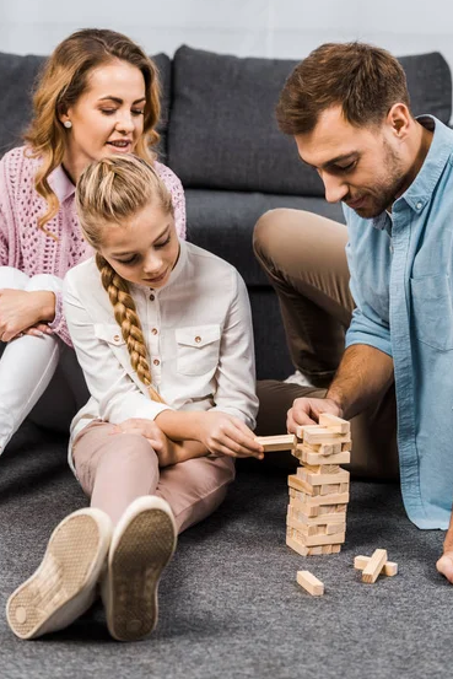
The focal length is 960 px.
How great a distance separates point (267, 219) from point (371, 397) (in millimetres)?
577

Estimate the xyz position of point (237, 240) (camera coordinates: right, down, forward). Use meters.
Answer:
(0.03, -0.27, 2.57)

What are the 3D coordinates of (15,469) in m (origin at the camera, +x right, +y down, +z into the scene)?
(-0.44, 0.27, 2.03)

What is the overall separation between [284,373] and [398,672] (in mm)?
1490

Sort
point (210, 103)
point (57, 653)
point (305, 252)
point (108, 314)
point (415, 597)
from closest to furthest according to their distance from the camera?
point (57, 653) → point (415, 597) → point (108, 314) → point (305, 252) → point (210, 103)

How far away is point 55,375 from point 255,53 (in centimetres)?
194

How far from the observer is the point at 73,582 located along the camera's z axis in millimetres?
1177

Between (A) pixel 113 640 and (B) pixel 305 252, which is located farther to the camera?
(B) pixel 305 252

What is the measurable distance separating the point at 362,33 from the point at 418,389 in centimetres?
215

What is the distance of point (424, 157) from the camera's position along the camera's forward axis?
5.39 feet

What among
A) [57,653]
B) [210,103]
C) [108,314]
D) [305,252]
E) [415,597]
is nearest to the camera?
[57,653]

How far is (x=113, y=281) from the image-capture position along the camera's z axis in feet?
5.55

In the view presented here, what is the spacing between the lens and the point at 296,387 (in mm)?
2067

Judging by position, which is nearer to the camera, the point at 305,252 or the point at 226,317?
the point at 226,317

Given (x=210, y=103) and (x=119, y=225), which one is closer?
(x=119, y=225)

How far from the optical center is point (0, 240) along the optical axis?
2.04 meters

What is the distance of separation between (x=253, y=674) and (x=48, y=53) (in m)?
2.80

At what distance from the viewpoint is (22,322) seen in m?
1.83

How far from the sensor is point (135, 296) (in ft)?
5.70

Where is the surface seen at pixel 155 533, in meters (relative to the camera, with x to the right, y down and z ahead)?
(-0.09, 0.24, 1.19)

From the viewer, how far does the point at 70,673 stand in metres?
1.15

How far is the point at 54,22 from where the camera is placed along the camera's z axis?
346 centimetres

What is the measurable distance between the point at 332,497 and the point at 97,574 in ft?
1.64
